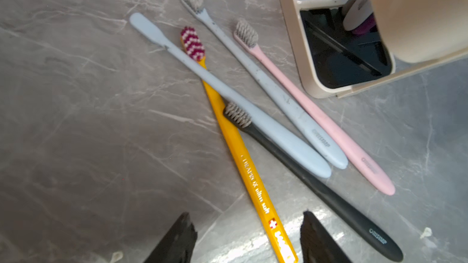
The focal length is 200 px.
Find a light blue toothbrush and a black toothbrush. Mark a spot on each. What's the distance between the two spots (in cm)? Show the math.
Light blue toothbrush: pixel (253, 114), depth ≈ 15.2 cm
Black toothbrush: pixel (309, 182), depth ≈ 15.5 cm
Offset in the image plane ≈ 6.5 cm
Depth offset = 15.5 − 15.2 = 0.3 cm
Total distance = √(offset in the image plane² + depth offset²) = √(6.5² + 0.3²) = 6.5 cm
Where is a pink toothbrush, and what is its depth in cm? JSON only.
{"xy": [323, 120], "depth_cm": 16.7}
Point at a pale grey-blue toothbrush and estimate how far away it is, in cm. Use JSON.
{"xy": [262, 81], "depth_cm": 16.2}
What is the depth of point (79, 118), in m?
0.138
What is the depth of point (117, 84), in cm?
14.6
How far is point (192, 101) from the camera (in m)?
0.155
